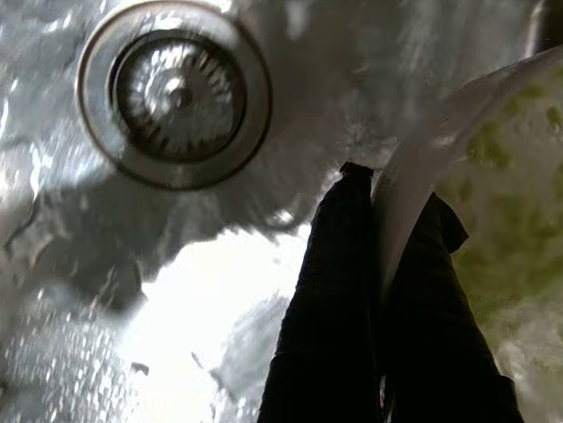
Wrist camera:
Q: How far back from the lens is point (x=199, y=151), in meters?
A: about 0.332 m
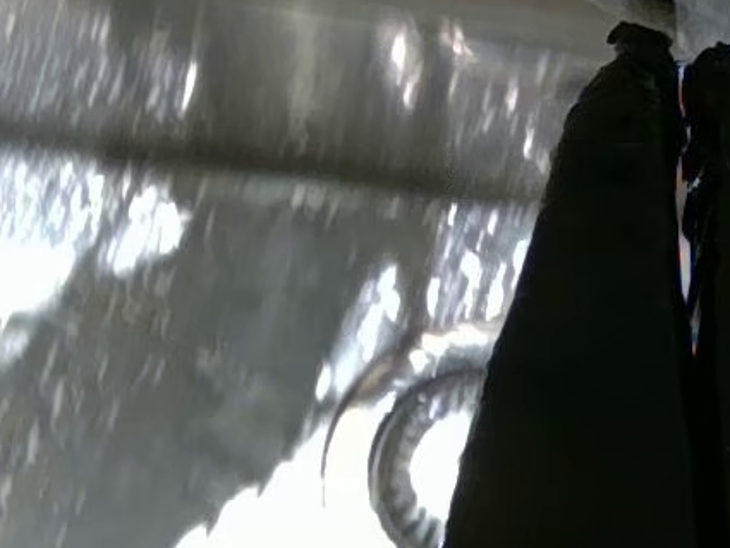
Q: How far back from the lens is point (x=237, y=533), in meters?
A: about 0.403 m
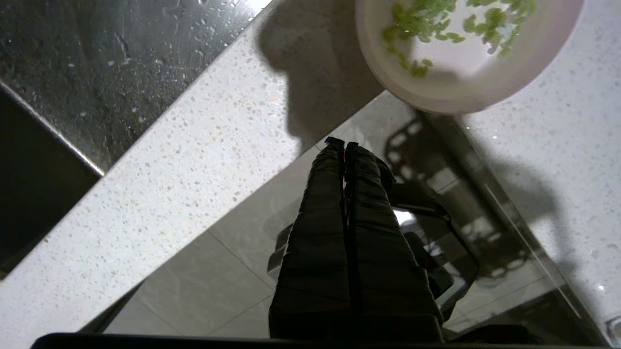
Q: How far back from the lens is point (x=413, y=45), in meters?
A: about 0.214 m
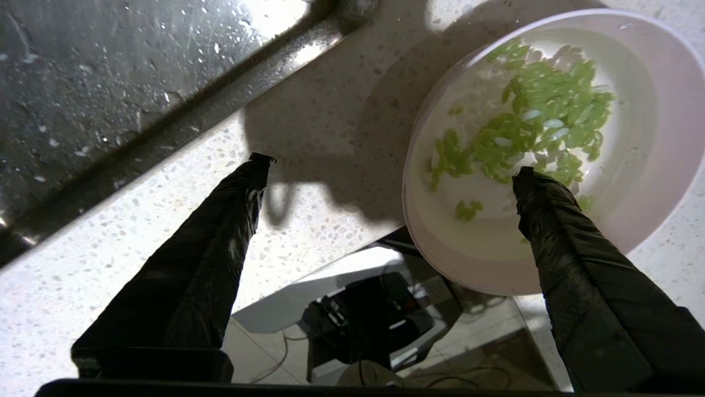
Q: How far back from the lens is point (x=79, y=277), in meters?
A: about 0.212 m
